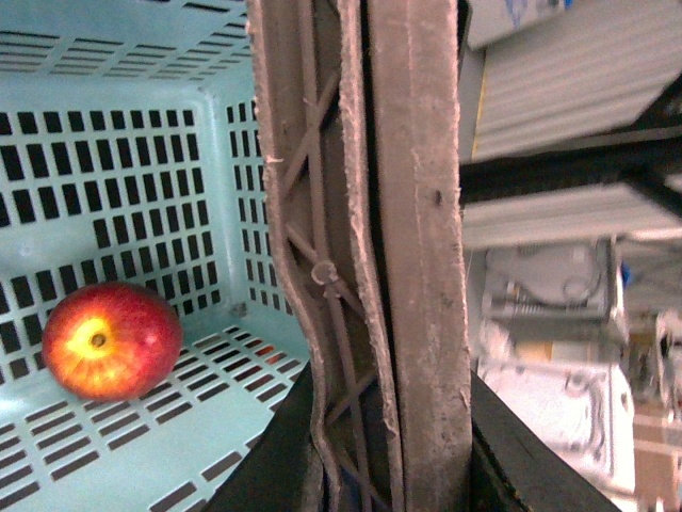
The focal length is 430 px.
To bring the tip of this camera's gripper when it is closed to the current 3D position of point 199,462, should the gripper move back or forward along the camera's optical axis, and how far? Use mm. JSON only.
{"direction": "forward", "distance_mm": 143}

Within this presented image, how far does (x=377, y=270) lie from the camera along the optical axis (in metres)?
0.07

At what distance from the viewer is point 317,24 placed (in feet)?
0.22

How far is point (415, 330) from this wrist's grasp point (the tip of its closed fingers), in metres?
0.03

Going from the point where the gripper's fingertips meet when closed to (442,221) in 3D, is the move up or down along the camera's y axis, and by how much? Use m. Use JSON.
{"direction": "up", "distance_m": 0.025}

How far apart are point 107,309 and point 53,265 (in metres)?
0.07

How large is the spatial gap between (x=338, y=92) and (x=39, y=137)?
27.7 cm

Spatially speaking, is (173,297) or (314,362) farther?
(173,297)

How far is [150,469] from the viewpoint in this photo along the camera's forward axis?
238 millimetres

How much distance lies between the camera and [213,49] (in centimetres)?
26.2

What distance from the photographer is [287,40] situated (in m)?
0.07

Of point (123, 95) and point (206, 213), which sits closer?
point (123, 95)

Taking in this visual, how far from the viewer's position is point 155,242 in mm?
329

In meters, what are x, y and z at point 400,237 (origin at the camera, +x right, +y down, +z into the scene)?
(0.010, -0.004, 0.069)

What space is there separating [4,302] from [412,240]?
306 millimetres

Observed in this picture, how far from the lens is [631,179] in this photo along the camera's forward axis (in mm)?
665

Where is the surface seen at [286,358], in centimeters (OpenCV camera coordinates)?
(-4.2, 7.6, 32.6)

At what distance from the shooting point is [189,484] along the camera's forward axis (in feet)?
0.76

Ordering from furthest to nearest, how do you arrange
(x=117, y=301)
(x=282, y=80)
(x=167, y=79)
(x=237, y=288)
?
1. (x=237, y=288)
2. (x=167, y=79)
3. (x=117, y=301)
4. (x=282, y=80)

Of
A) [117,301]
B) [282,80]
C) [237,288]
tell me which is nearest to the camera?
[282,80]

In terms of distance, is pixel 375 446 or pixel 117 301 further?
pixel 117 301

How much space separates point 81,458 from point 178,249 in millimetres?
160

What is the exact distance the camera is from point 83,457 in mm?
245

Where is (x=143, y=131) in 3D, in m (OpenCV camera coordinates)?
(-0.145, -0.094, 0.309)

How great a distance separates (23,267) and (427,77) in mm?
303

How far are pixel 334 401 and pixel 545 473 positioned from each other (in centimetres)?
3.4

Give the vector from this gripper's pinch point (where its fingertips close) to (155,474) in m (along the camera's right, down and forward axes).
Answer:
(-0.115, 0.102, 0.134)
